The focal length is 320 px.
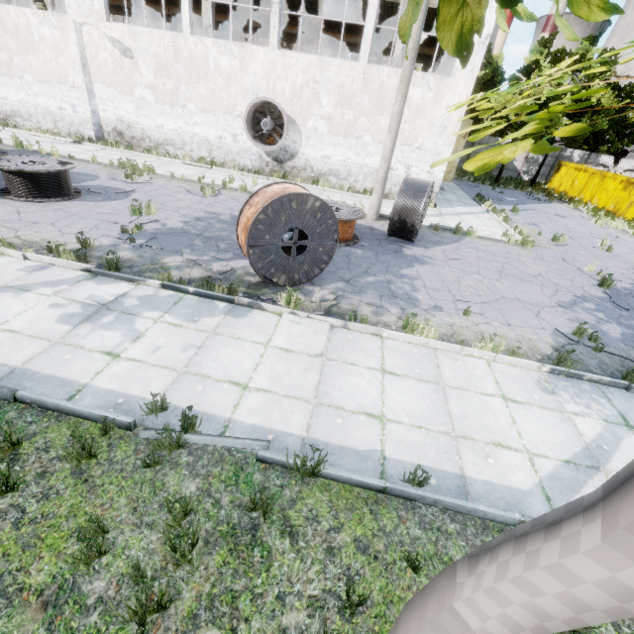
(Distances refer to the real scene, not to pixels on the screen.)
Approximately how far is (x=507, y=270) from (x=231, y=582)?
1092 centimetres

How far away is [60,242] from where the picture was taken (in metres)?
7.48

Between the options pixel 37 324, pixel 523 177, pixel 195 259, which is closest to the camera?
pixel 37 324

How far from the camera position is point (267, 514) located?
303 centimetres

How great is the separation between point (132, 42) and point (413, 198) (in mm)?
15845

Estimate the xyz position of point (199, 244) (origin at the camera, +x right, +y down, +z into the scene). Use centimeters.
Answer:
(-316, -196, 853)

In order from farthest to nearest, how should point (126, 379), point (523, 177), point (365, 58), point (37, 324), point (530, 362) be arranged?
1. point (523, 177)
2. point (365, 58)
3. point (530, 362)
4. point (37, 324)
5. point (126, 379)

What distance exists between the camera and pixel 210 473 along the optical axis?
3488mm

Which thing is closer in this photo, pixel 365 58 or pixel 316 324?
pixel 316 324

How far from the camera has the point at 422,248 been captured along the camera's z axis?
1095 centimetres

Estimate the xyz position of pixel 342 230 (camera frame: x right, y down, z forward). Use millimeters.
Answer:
(785, -2694, 9852)

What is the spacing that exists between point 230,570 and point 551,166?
145 feet

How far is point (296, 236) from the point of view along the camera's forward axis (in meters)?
6.64

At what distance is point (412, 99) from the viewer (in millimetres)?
14344

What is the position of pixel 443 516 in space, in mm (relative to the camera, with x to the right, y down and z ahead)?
(1378, 2178, 3459)

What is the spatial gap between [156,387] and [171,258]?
168 inches

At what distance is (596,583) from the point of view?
3.45 ft

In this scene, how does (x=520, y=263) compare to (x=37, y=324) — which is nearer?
(x=37, y=324)

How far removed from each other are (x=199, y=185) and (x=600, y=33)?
34469 millimetres

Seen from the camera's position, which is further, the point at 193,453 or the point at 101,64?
the point at 101,64

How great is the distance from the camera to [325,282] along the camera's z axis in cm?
771

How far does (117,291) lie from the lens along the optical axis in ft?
19.9

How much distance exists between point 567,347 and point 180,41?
1944cm
